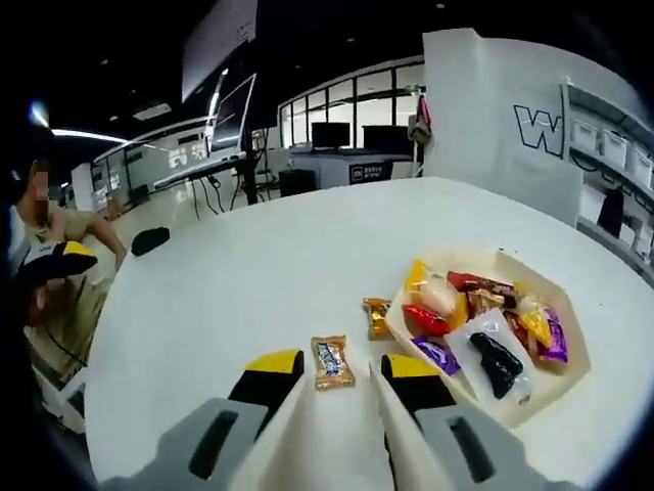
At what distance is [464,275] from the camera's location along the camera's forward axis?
201 millimetres

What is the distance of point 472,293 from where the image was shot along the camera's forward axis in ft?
0.578

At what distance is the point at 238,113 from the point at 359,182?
173.1 centimetres

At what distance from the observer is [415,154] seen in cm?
223.0

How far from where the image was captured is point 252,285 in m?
0.227

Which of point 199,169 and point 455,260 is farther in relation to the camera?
point 199,169

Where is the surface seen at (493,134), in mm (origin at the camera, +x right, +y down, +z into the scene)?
(1627, -1303, 1586)

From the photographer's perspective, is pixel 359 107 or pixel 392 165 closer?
pixel 392 165

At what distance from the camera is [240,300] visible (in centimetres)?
20.6

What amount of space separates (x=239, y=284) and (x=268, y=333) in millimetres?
86

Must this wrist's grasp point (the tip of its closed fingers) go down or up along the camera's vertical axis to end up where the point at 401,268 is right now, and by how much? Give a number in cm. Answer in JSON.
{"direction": "up", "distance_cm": 4.1}

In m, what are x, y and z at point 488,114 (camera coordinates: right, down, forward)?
(1.580, -1.519, 1.496)

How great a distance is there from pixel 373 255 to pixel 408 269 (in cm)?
5.2

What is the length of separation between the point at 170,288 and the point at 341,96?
15.666 ft

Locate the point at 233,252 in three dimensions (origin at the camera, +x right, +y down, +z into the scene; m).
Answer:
(-0.160, -0.007, 0.295)

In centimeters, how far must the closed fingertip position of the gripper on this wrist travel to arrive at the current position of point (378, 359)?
3.5

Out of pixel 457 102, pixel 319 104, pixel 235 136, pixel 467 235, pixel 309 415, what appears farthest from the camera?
pixel 319 104

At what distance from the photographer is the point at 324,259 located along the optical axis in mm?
275

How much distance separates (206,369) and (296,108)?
5.910 meters

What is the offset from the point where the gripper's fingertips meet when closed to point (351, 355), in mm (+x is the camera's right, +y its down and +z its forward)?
(-3, 20, 25)

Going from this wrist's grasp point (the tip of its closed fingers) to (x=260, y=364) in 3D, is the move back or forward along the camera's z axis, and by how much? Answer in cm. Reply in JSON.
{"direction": "back", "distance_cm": 4.4}

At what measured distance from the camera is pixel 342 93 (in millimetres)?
3517

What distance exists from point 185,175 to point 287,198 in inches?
11.11

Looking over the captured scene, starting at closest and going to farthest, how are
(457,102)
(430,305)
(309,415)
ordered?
1. (309,415)
2. (430,305)
3. (457,102)

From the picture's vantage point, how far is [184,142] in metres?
3.894

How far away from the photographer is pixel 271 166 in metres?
4.203

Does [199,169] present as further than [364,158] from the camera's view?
No
